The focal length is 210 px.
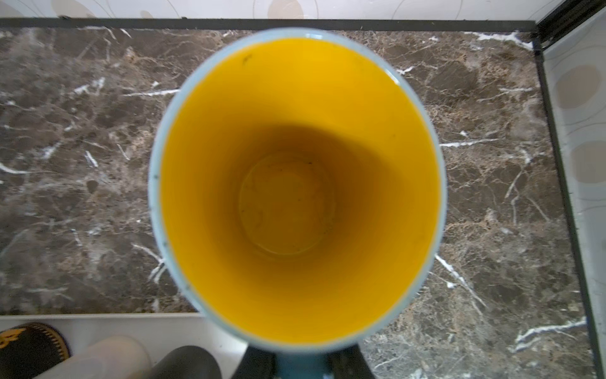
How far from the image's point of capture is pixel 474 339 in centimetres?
25.1

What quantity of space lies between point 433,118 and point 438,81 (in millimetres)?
56

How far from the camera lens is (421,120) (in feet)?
0.201

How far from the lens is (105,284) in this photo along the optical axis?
0.852 feet

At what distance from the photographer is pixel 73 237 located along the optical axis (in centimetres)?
26.9

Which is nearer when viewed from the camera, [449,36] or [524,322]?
[524,322]

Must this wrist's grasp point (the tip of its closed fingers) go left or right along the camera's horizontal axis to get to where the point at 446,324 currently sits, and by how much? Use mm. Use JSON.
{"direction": "right", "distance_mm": 174}

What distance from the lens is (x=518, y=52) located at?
1.031 feet

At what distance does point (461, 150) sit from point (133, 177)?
44.3 centimetres

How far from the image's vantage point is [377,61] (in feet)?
0.197

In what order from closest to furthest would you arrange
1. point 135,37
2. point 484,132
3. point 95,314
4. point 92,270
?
point 95,314, point 92,270, point 484,132, point 135,37

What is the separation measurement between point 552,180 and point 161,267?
1.708 ft

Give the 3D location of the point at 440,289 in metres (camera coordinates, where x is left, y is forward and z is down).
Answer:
(-0.169, 0.260, 0.118)

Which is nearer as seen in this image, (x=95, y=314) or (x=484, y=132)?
(x=95, y=314)

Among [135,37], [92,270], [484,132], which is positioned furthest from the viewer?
[135,37]

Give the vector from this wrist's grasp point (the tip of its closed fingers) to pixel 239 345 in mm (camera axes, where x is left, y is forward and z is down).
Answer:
(72, 151, 121)

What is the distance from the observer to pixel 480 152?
11.37 inches

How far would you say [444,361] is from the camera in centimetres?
24.8

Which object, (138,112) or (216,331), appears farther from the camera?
(138,112)

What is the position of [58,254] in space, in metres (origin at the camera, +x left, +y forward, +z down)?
(0.307, 0.265, 0.079)

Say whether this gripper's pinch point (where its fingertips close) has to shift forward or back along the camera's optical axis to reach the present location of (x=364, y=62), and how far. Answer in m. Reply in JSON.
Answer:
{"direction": "back", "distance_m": 0.033}

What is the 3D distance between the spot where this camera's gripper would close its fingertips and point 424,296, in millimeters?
235

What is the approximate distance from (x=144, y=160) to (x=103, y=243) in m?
0.109

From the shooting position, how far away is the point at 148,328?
24.8 centimetres

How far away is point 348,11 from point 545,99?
322 millimetres

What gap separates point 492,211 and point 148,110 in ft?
1.585

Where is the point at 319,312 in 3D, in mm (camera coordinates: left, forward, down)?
(-5, 69, 38)
